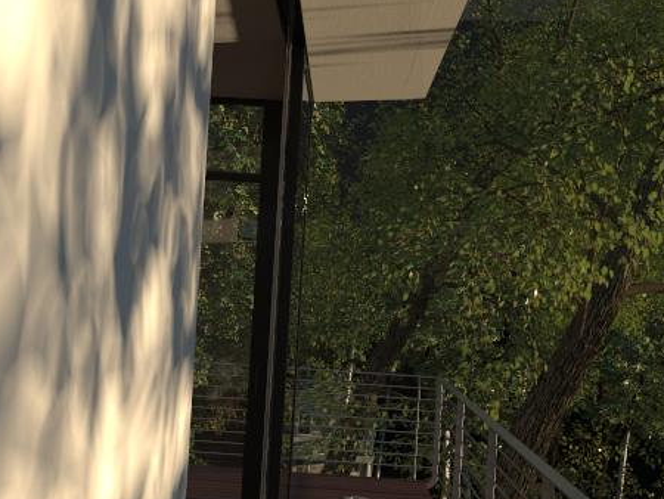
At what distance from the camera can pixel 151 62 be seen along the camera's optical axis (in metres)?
0.58

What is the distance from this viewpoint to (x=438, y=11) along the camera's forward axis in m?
5.80

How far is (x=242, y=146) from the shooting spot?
7863mm

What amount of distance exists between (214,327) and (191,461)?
0.82 metres

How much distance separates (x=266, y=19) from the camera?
5.51 m

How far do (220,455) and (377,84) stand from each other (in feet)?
7.86

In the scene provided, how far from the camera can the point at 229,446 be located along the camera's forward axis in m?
7.80

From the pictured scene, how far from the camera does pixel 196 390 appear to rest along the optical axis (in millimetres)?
7818

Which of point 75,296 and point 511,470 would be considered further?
point 511,470

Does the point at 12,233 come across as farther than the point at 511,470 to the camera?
No

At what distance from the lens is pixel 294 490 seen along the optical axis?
343 inches

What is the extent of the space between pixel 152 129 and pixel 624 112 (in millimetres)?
15998

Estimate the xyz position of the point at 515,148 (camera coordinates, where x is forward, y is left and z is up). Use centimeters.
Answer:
(1260, -175, 97)

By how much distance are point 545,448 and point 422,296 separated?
746cm

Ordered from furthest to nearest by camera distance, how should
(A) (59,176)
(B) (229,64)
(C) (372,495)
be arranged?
1. (C) (372,495)
2. (B) (229,64)
3. (A) (59,176)

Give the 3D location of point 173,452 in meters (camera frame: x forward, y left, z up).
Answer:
(0.74, 0.09, -0.12)

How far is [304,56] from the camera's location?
6.06 meters

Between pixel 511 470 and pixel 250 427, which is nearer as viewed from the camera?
pixel 250 427

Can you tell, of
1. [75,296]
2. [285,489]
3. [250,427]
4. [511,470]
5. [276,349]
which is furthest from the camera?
[511,470]

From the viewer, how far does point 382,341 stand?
705 inches

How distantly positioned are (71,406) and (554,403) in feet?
34.5

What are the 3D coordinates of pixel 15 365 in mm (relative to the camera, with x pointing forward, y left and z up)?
(363, 89, -33)

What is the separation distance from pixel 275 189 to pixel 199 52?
7.10m
